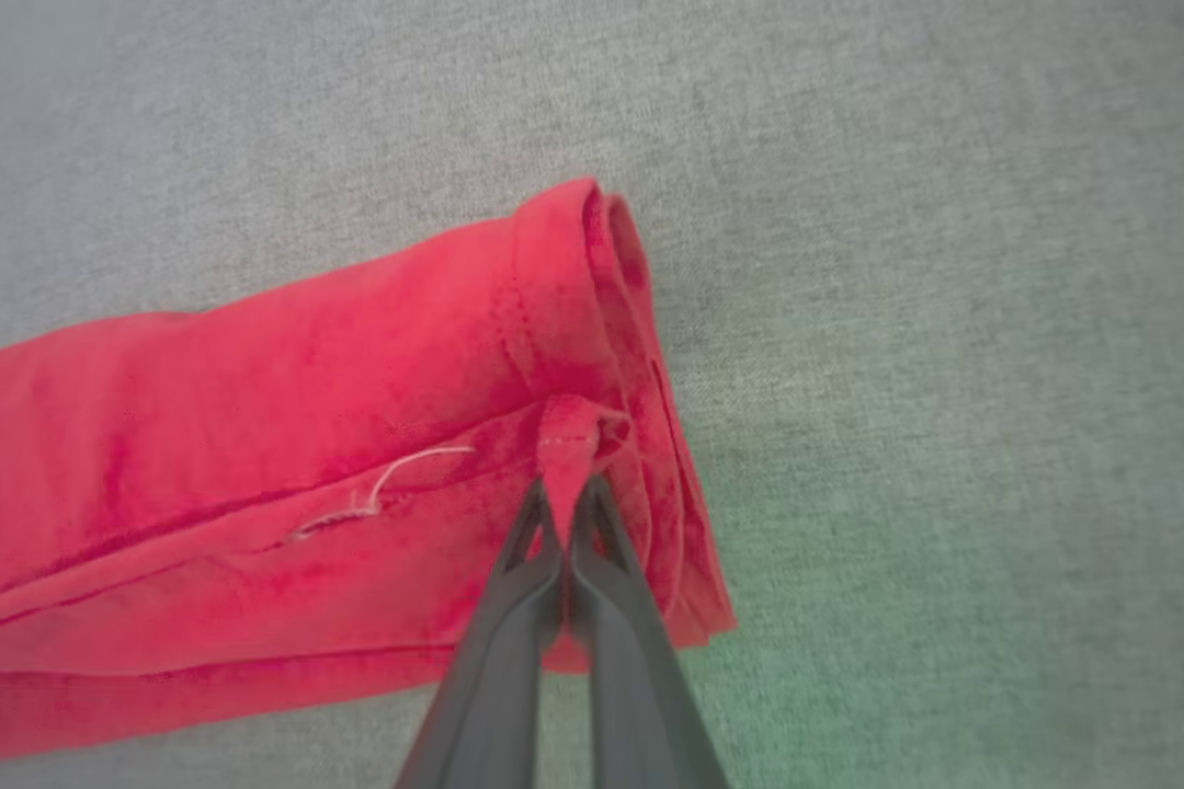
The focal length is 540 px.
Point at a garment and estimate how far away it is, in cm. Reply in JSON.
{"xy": [188, 437], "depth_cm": 11.9}
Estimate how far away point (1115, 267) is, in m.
0.103
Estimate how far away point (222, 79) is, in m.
0.167
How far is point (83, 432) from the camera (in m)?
0.125
